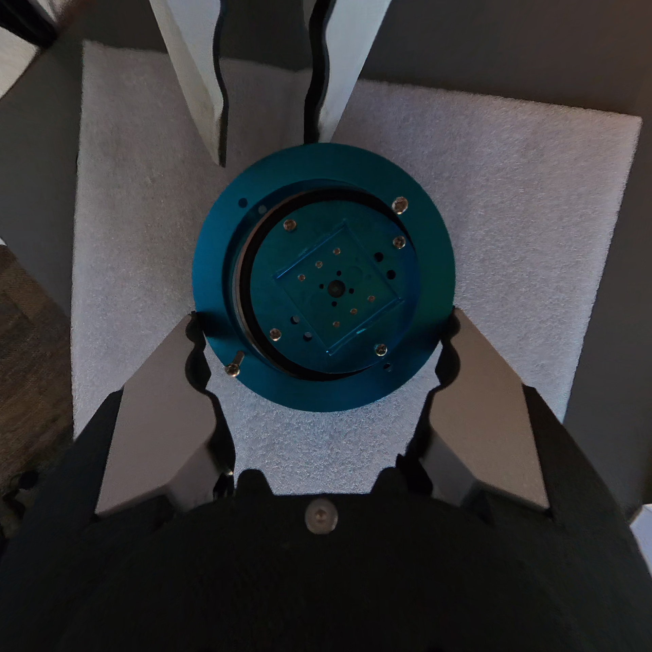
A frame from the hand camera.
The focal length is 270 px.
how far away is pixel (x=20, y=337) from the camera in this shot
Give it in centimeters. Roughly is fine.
That's 91 cm.
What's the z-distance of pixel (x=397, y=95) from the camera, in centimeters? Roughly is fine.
I'd estimate 14 cm.
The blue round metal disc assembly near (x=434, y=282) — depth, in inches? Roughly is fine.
Roughly 5 in from the viewpoint.
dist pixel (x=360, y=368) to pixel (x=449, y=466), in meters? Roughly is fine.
About 0.07 m apart.
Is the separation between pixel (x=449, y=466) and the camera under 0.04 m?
No
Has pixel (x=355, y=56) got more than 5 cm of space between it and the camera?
Yes
